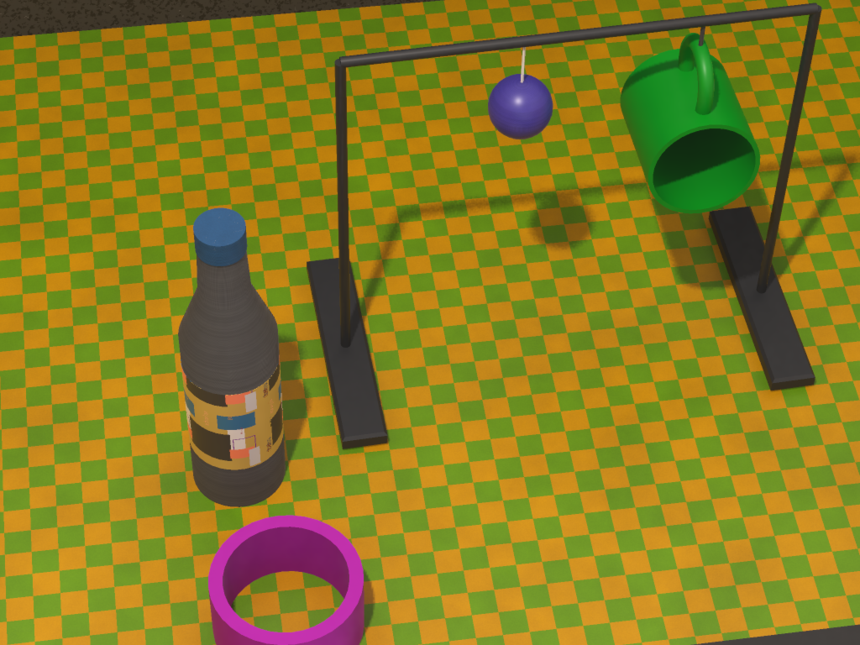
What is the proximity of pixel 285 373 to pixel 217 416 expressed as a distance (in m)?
0.148

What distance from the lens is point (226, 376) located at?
132.8cm

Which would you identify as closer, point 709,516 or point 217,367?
point 217,367

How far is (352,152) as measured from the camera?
163.8 cm

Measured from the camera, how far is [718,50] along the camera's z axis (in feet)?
5.628

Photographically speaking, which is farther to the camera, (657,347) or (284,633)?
(657,347)

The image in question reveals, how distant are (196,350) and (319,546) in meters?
0.147

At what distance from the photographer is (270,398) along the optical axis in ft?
4.475

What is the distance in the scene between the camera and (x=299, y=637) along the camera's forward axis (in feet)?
4.296

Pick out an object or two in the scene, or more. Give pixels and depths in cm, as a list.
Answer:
- ball (520,107): 134.1 cm

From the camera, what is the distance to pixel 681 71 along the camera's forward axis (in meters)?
1.391

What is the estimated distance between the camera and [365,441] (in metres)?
1.456

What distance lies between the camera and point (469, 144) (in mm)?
1645

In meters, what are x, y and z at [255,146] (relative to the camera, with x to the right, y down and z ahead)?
(-0.128, -0.129, 1.640)

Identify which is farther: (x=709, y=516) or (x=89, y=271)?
(x=89, y=271)

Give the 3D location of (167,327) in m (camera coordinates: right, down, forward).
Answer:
(-0.179, 0.004, 1.525)

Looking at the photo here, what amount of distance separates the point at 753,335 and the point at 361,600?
1.169 ft

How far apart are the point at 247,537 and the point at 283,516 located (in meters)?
0.027
